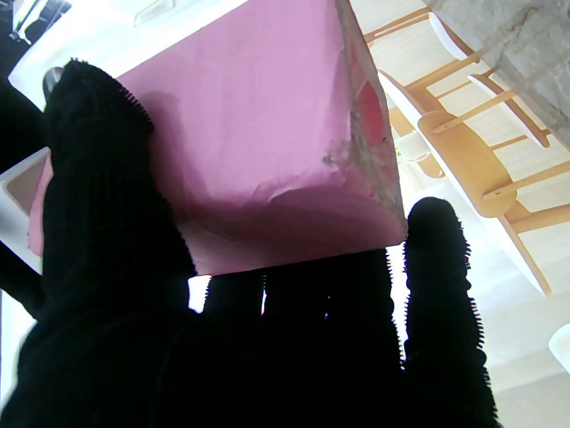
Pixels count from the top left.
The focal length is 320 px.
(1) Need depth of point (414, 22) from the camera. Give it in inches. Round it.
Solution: 22 in
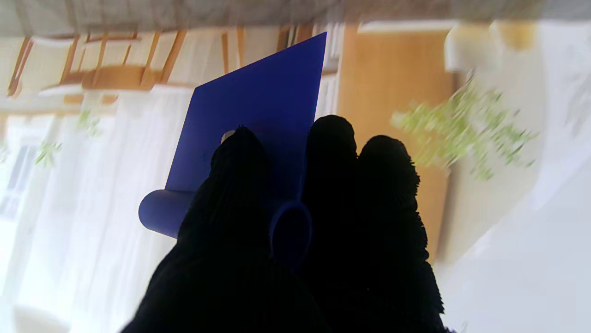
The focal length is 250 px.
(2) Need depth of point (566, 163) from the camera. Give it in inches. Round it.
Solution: 12 in
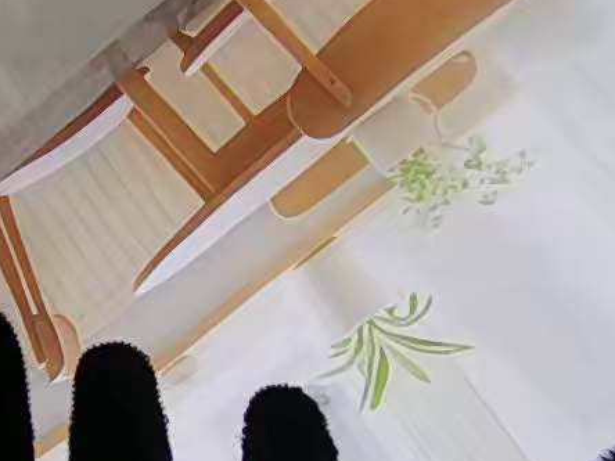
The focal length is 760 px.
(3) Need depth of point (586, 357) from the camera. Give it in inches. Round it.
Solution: 18 in
